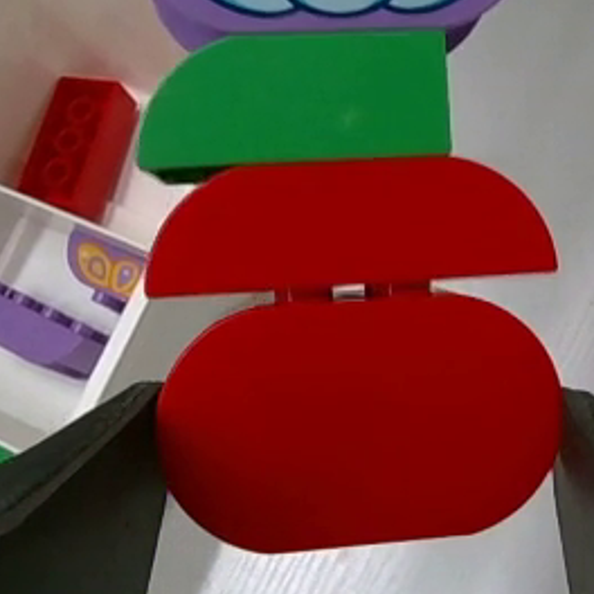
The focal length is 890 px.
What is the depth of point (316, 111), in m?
0.130
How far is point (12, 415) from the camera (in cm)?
39.1
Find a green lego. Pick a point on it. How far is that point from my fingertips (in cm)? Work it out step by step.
Where the fingertips would meet: at (360, 409), depth ≈ 14.9 cm
Green lego: at (327, 93), depth ≈ 13.0 cm
Ahead = object depth - fingertip depth = 13.0 - 14.9 = -1.9 cm
Right of the fingertips ≈ -0.4 cm
Down from the fingertips ≈ -4.9 cm
Total distance = sqrt(ahead^2 + right^2 + down^2) = sqrt((-1.9)^2 + (-0.4)^2 + (-4.9)^2) = 5.3 cm
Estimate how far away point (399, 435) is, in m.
0.134
